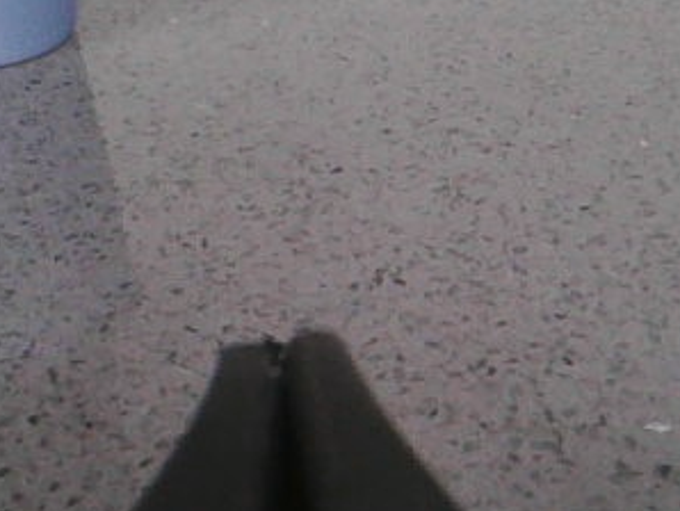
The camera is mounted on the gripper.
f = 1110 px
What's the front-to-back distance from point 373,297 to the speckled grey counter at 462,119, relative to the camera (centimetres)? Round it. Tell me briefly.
Around 7cm deeper.

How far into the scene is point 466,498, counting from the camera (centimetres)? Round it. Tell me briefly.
I'd estimate 20cm.

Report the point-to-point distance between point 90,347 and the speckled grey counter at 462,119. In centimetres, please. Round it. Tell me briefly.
13cm or so.

